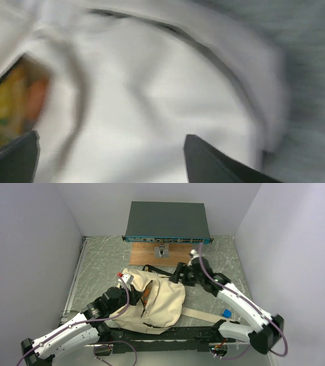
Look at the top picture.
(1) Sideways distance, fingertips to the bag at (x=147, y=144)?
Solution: 2.8 cm to the right.
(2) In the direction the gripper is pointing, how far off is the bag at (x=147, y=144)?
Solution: Estimated 5.4 cm.
